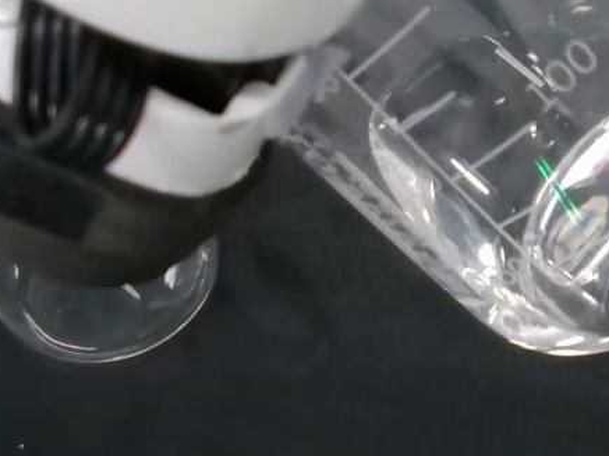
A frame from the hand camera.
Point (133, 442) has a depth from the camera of 22.6 cm.
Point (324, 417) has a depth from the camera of 22.8 cm.
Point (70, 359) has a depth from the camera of 24.0 cm.
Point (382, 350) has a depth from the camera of 23.8 cm.
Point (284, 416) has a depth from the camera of 22.9 cm.
